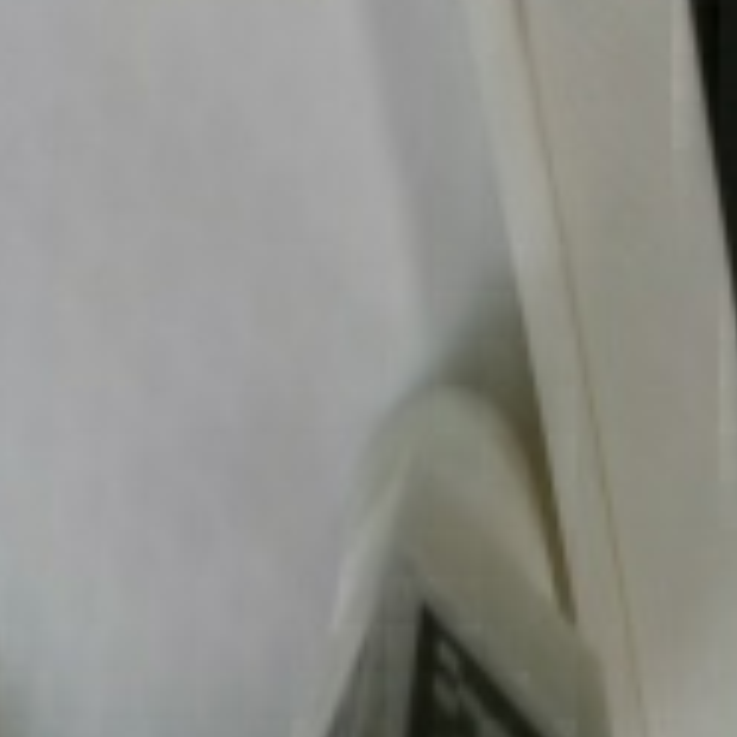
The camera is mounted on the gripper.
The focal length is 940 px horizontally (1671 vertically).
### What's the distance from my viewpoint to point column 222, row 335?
Around 155 mm.

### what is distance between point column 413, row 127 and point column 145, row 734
Around 75 mm.

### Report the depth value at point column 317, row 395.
Around 156 mm.

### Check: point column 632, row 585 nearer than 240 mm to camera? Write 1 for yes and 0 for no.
1

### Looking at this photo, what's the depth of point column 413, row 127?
Around 148 mm.

